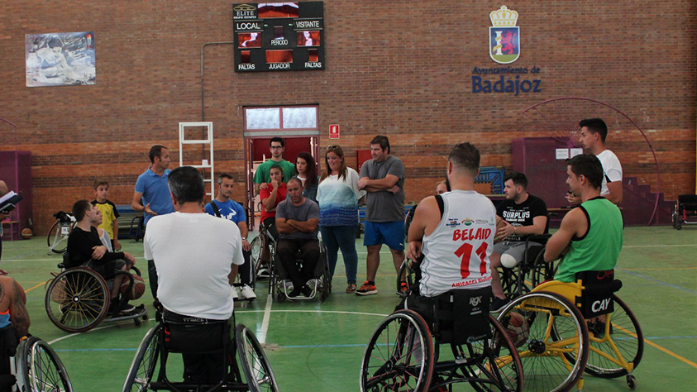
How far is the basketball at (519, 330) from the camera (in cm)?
425.0
